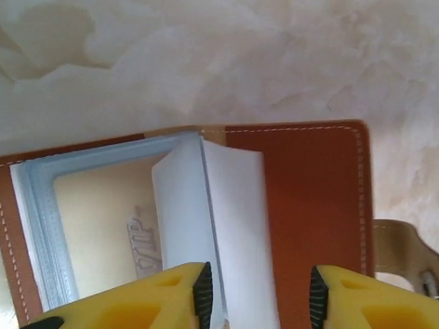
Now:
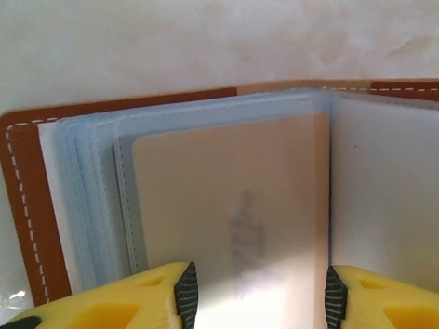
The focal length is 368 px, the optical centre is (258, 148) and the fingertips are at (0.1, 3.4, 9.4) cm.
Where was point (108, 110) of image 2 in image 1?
[57, 153]
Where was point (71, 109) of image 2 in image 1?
[31, 154]
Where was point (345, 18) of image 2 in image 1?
[235, 85]
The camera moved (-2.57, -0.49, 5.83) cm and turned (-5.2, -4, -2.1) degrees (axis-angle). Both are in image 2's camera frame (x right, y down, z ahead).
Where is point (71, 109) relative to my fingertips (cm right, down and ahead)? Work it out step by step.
Match in image 1: (31, 154)
Lens distortion: too large to triangulate
Depth by eye ≈ 8.8 cm
Right of the camera = (x - centre x) · depth / focal length = (71 - 258) · 8.8 / 368 = -4.5 cm
Down from the camera = (y - centre y) · depth / focal length = (109 - 148) · 8.8 / 368 = -0.9 cm
From the fingertips = (right, down, depth) - fingertips = (-4.5, -0.9, 8.8) - (0.1, 3.4, 9.4) = (-4.6, -4.3, -0.6) cm
Between the fingers? no
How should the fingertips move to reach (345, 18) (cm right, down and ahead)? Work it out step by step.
Match in image 1: (235, 85)
Lens distortion: small
Without the rotation = (235, 85) rotated by (5.2, 4, 2.1) degrees = (264, 50)
Parallax in x = 264 - 345 = -81 px
Pixels from centre = 264 - 258 = 6 px
Depth = (focal length · move right - pixels from centre · move ahead) / parallax = (368 · (-2.57) - 6 · 5.83) / (-81) = (-945.76 - 34.98) / (-81) = -980.74 / (-81) = 12.1 cm
Right of the camera = (x - centre x) · depth / focal length = (345 - 258) · 12.1 / 368 = 2.9 cm
Down from the camera = (y - centre y) · depth / focal length = (18 - 148) · 12.1 / 368 = -4.3 cm
From the fingertips = (right, down, depth) - fingertips = (2.9, -4.3, 12.1) - (0.1, 3.4, 9.4) = (2.8, -7.7, 2.7) cm
Between the fingers? no
